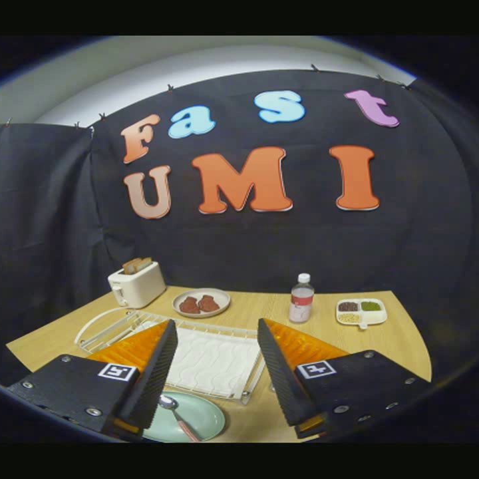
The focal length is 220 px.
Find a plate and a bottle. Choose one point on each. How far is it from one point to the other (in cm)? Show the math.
Plate: pixel (220, 297), depth ~ 76.4 cm
Bottle: pixel (303, 290), depth ~ 50.1 cm
Offset in the image plane ~ 21.1 cm
Depth offset = 76.4 - 50.1 = 26.3 cm
Total distance = sqrt(offset in the image plane**2 + depth offset**2) = sqrt(21.1**2 + 26.3**2) = 33.7 cm
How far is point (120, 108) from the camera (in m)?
0.840
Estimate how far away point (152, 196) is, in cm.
90.1
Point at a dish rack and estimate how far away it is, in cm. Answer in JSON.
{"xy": [217, 366], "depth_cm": 43.1}
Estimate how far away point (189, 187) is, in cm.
80.9
